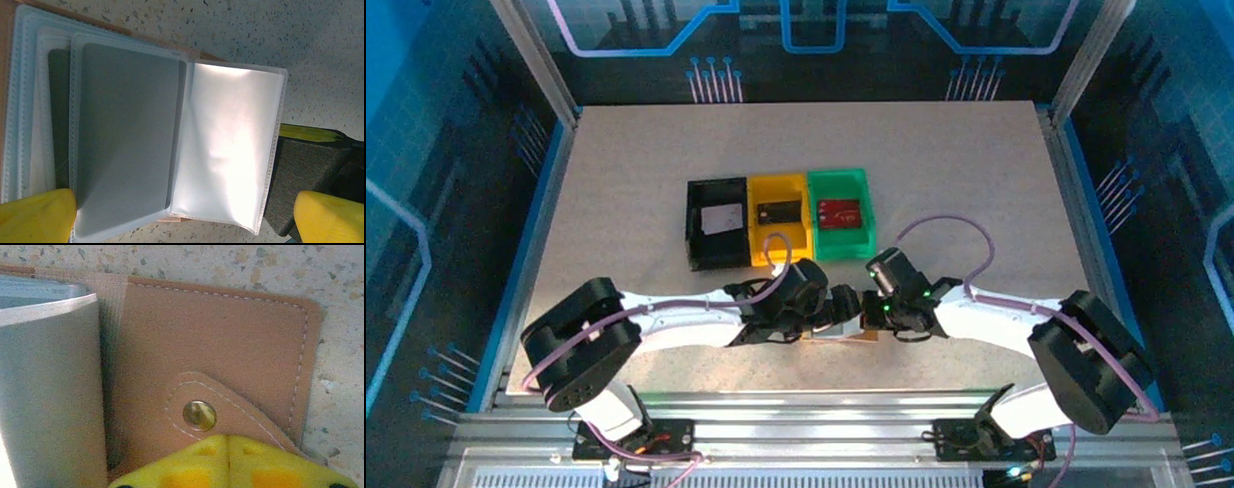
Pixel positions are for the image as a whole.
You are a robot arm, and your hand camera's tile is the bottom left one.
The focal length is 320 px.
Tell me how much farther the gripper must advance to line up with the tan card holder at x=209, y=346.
1.7 cm.

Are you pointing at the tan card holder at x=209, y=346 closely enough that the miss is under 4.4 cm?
Yep.

